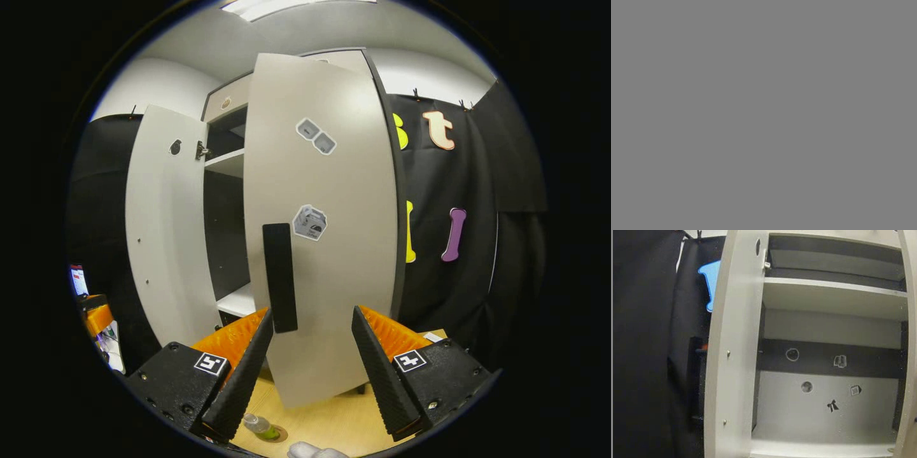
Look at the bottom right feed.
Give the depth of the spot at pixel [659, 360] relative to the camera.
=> 105.8 centimeters from the camera.
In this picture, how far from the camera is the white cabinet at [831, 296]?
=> Around 57.7 centimeters.
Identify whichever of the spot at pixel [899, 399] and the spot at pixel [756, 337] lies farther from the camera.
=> The spot at pixel [899, 399] is the farther one.
